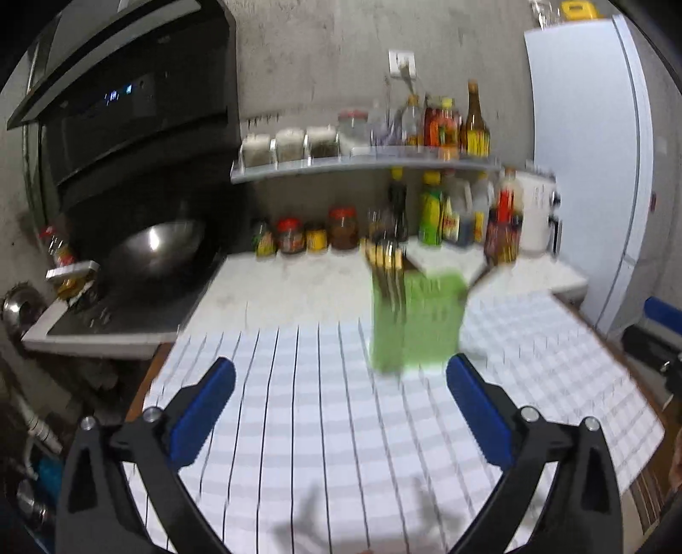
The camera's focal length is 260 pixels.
Pick the nearer of the point at (x=449, y=180) and the point at (x=423, y=505).
point at (x=423, y=505)

Is the point at (x=195, y=235) in excess of 37 centimeters from the lens? (yes/no)
yes

Given the point at (x=455, y=444) and the point at (x=406, y=331), return the one farther from the camera.
point at (x=406, y=331)

